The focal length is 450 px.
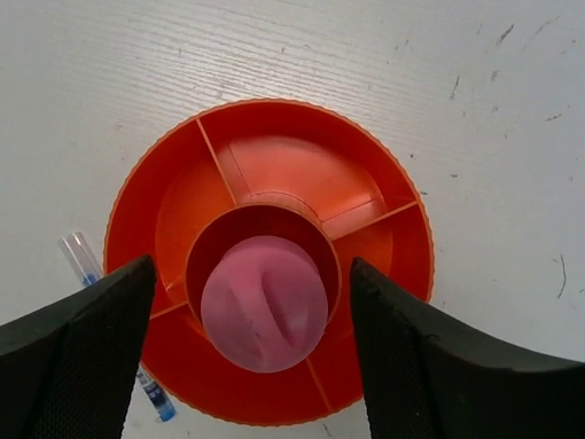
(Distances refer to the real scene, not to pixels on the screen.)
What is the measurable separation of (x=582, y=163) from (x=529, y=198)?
0.128 feet

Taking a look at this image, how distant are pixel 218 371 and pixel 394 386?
0.149 meters

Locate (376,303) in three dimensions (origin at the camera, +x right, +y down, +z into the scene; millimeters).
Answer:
(21, 21, 114)

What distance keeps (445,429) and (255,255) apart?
81 mm

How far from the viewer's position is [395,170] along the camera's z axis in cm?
20.3

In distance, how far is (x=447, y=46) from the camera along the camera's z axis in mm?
283

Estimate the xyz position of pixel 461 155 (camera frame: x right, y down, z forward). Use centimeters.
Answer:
(10.7, -4.1, 28.9)

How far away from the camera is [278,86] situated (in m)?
0.285

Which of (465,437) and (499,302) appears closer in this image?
(465,437)

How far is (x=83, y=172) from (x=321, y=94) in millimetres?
165

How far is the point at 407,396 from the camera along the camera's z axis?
0.293 feet

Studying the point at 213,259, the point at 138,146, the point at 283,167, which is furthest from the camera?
the point at 138,146

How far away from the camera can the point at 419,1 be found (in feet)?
0.920

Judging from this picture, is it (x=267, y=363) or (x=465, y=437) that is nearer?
(x=465, y=437)

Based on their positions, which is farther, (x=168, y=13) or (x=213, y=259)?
(x=168, y=13)

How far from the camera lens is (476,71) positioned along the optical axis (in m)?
0.284

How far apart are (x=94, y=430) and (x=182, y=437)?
237 mm

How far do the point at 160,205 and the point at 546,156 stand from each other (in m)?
0.242

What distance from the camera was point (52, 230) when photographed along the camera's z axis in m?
0.294

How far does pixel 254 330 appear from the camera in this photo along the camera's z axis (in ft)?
0.446

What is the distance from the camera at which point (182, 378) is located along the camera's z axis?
215 mm

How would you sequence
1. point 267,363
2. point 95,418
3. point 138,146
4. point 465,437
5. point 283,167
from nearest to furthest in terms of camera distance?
point 465,437 < point 95,418 < point 267,363 < point 283,167 < point 138,146

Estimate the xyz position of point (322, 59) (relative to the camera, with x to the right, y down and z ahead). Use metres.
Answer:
(0.019, -0.101, 0.284)
